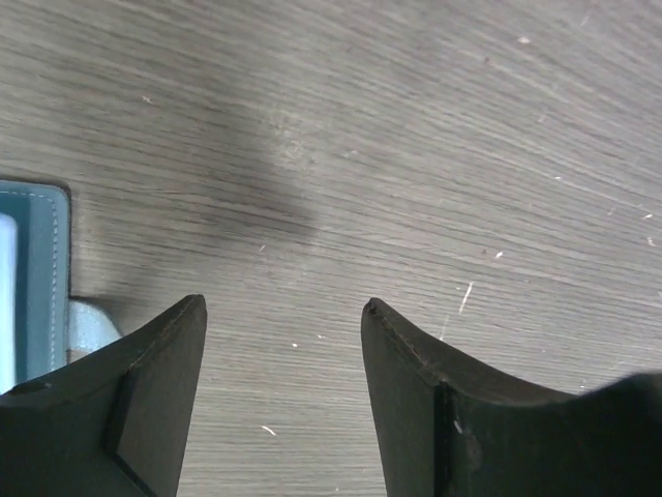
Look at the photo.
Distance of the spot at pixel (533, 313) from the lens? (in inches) Looks like 9.6 in.
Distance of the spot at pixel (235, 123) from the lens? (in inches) Looks like 5.8 in.
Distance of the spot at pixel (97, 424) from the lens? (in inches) Looks like 2.5 in.
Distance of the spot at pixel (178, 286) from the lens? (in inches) Looks like 6.5 in.
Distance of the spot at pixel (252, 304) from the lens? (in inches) Looks like 7.1 in.
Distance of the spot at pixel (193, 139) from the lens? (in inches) Looks like 5.7 in.
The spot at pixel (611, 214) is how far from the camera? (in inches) The camera is 9.0 in from the spot at pixel (611, 214).
